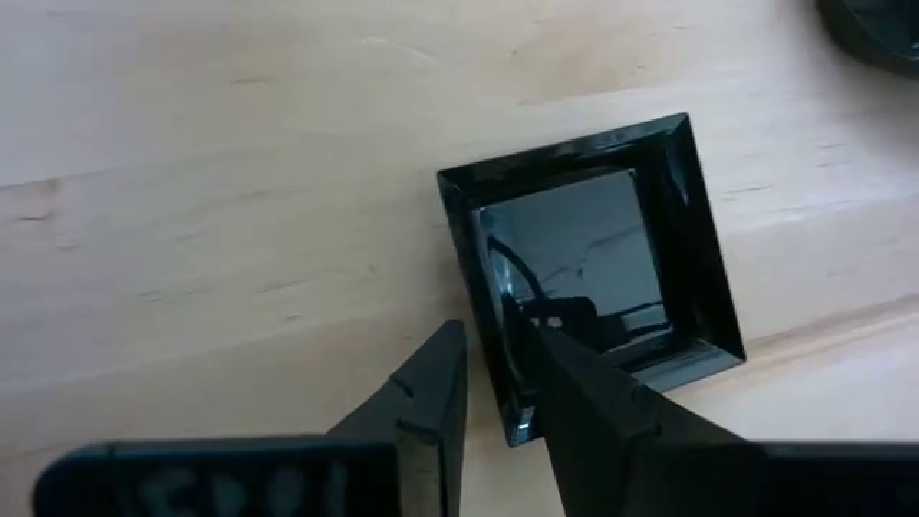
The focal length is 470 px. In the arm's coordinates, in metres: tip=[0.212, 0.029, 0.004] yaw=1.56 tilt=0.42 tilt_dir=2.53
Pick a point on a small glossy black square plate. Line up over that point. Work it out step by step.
Small glossy black square plate: pixel (588, 244)
Spot straight below the gripper: (506, 343)
Gap right in the image ≈ 0.022 m
Gap up in the image ≈ 0.023 m
Image right, in the arm's axes = (cos(yaw), sin(yaw)) = (cos(1.56), sin(1.56)) = (0.011, 1.000)
Image up, in the arm's axes = (-sin(yaw), cos(yaw)) = (-1.000, 0.011)
Move = gap right × image right + gap up × image up = 0.022 × (0.011, 1.000) + 0.023 × (-1.000, 0.011) = (-0.023, 0.022) m
Target = tip + move = (0.212, 0.029) + (-0.023, 0.022) = (0.189, 0.051) m
Length of the move = √((-0.023)² + 0.022²) = 0.032 m
Already lined up (within 0.02 m)? 0.032 ≥ 0.02, so no
